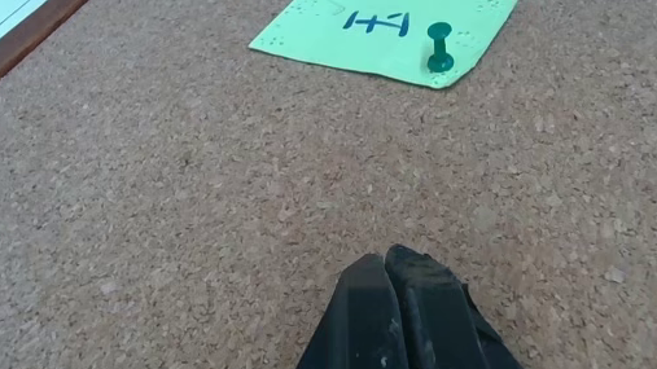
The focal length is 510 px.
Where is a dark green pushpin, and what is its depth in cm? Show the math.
Location: (439, 64)
Edge pixels: (440, 22), (440, 71)
Size in the image = 71 - 22 = 49 px
Physical size ≈ 1.4 cm
Distance = focal length * physical size / size in the image = 510 * 1.4 / 49 = 14.6 cm
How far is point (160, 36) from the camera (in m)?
0.190
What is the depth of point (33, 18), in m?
0.212
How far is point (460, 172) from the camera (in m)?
0.123
